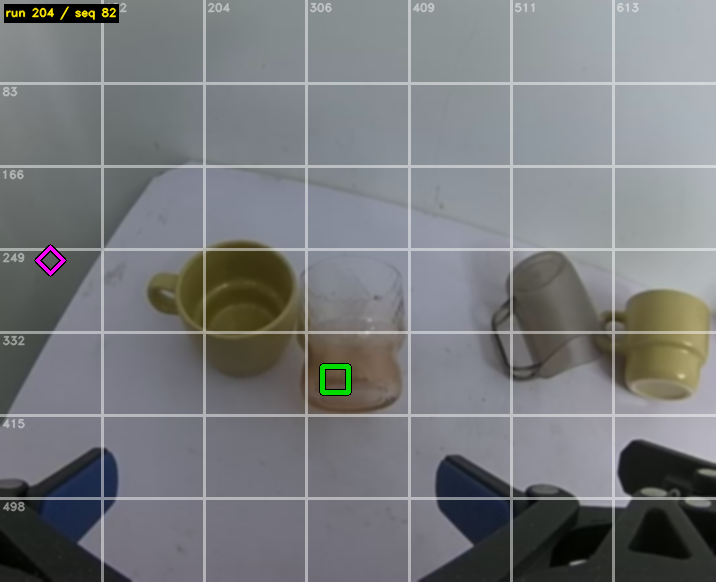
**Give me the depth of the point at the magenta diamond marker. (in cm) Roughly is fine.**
Along the camera's viewing axis, the point at the magenta diamond marker is 83 centimetres out.

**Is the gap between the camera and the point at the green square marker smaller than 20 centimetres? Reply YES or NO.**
NO

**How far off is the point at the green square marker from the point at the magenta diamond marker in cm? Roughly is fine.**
The 3D distance between the point at the magenta diamond marker and the point at the green square marker comes to 76 centimetres.

